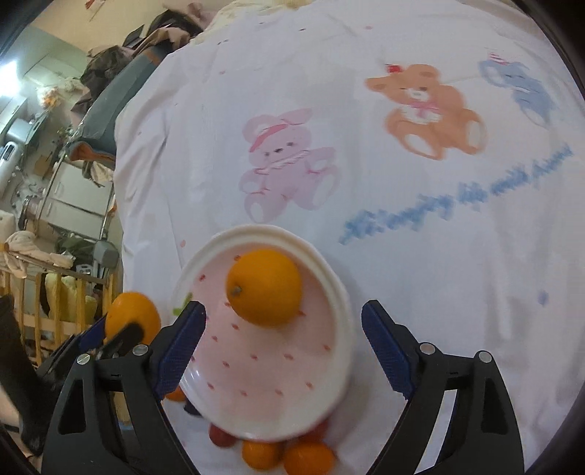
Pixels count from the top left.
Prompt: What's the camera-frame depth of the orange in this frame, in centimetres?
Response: ~15.4 cm

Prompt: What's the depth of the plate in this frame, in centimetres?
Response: ~14.1 cm

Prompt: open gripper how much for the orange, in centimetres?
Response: ~5.9 cm

